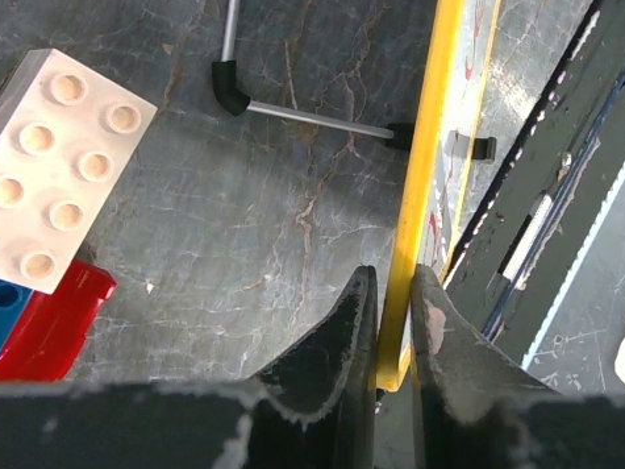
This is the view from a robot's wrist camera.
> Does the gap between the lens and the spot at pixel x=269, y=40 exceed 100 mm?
Yes
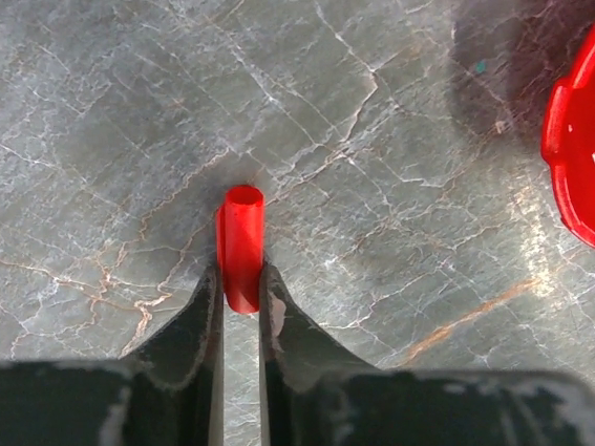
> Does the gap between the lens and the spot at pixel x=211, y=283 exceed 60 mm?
Yes
